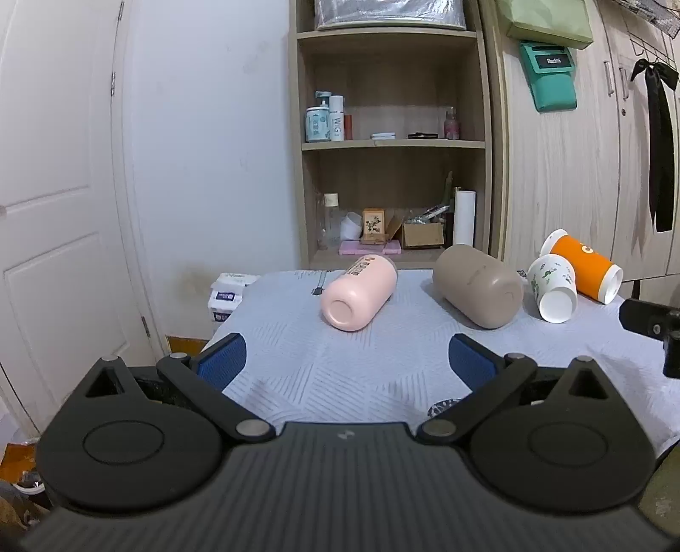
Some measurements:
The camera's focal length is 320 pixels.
- To move the pink cup at pixel x=357, y=294 onto the spot of the orange cup at pixel x=598, y=277 by the shortest path, which way does it go in the image, left or right?
- Right.
- If the arm picks up the taupe bottle at pixel x=475, y=282 and sets it down on the pink cup at pixel x=357, y=294, is its sideways motion in the image rightward?
- No.
- After trading the spots of the taupe bottle at pixel x=475, y=282 and the orange cup at pixel x=598, y=277, which way would the orange cup at pixel x=598, y=277 have moved in the picture, left or right?
- Left.
